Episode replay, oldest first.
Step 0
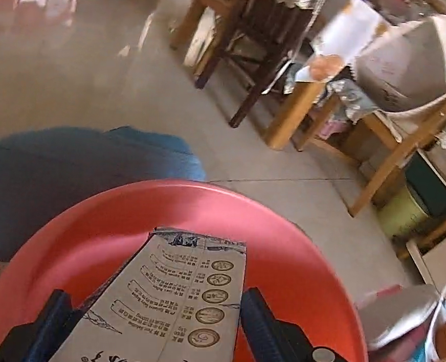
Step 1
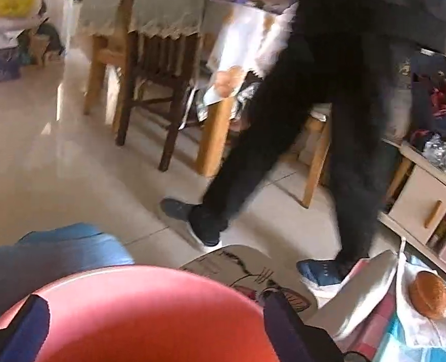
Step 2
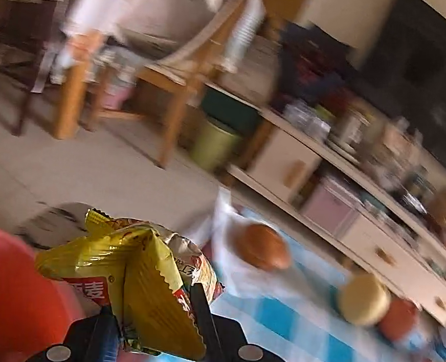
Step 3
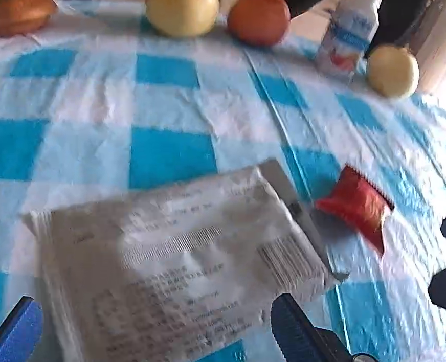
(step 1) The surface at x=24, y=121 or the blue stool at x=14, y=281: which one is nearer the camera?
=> It looks like the blue stool at x=14, y=281 is nearer.
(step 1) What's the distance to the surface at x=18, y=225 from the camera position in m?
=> 0.88 m or so.
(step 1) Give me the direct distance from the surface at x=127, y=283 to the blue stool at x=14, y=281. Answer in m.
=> approx 0.10 m
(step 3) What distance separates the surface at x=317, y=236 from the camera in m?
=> Around 0.17 m.
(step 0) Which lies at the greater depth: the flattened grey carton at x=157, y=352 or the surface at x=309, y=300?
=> That would be the surface at x=309, y=300.
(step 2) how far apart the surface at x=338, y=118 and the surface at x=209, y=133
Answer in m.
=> They're about 0.67 m apart.
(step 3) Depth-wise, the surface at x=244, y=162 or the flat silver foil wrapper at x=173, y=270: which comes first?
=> Pretty sure it's the flat silver foil wrapper at x=173, y=270.
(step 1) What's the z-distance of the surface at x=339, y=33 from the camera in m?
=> 0.64 m from the camera.
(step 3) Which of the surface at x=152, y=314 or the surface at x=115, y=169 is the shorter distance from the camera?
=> The surface at x=152, y=314 is the nearer one.
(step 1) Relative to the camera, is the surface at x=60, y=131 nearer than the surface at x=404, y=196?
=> no
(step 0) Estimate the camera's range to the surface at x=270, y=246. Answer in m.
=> That's 0.23 m.
